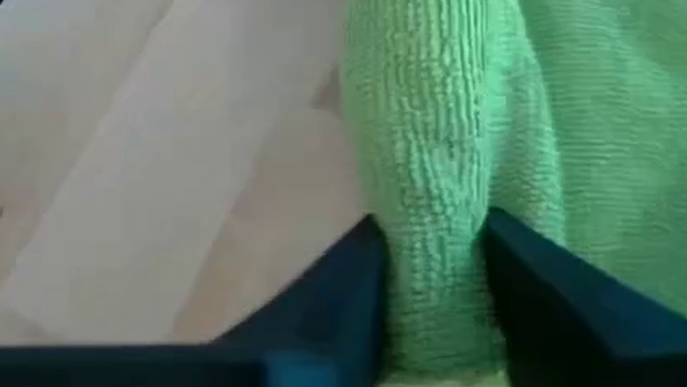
The towel @ x=429, y=201 is located 1.4cm from the end effector's fingertips.
